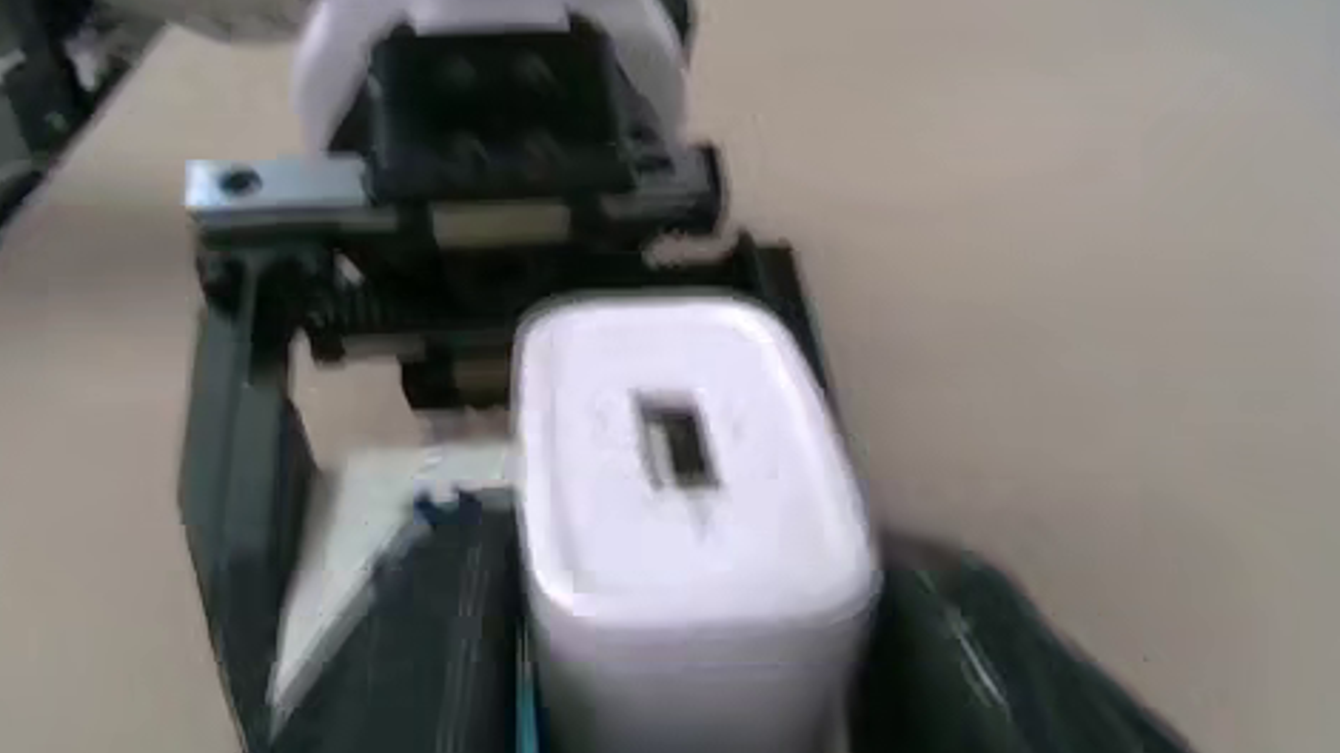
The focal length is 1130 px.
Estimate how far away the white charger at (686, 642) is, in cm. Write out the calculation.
Physical span ~ 2.3 cm
Edge pixels: (531, 651), (864, 632)
Span in the image = sqrt((864 - 531)**2 + (651 - 632)**2) = 334 px
Depth = focal length * physical span / span in the image = 1130 * 2.3 / 334 = 7.8 cm
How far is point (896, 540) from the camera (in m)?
0.09
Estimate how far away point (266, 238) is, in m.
0.16
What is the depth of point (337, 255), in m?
0.16
